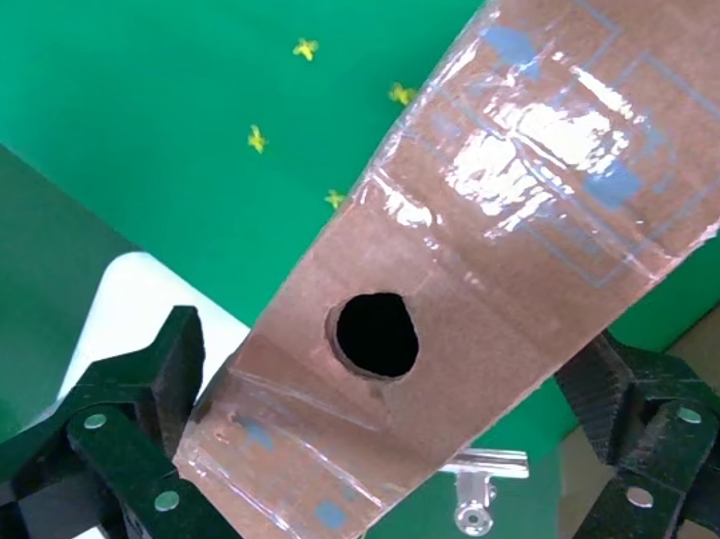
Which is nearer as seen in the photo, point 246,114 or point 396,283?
point 396,283

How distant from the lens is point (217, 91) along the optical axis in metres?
0.343

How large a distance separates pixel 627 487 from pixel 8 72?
1.451 feet

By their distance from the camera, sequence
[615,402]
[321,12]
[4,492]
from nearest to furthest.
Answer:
[4,492]
[615,402]
[321,12]

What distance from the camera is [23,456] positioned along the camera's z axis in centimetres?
9.2

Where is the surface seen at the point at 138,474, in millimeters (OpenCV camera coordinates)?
(-34, 32, 87)

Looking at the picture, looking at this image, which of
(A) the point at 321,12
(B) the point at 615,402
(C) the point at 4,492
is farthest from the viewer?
(A) the point at 321,12

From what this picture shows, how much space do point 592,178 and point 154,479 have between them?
8.6 cm

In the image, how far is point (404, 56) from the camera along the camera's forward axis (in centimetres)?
30.4

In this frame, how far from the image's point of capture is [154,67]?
0.350 m

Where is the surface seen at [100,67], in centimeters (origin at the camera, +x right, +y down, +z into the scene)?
(-16.2, -12.6, 36.3)

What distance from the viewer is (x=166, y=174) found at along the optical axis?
37.9 centimetres

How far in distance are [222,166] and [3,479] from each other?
295mm

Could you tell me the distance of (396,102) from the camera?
1.034 feet

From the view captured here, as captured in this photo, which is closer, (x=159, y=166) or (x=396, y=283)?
(x=396, y=283)

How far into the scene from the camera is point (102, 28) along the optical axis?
35.2cm

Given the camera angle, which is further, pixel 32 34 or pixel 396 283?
pixel 32 34

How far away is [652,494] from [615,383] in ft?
0.133

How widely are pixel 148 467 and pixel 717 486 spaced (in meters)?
0.096

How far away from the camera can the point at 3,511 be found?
0.085 metres

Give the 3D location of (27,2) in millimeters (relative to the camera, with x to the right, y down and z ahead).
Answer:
(-208, -168, 362)

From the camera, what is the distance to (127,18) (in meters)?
0.343

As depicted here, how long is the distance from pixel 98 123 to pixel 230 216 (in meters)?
0.108
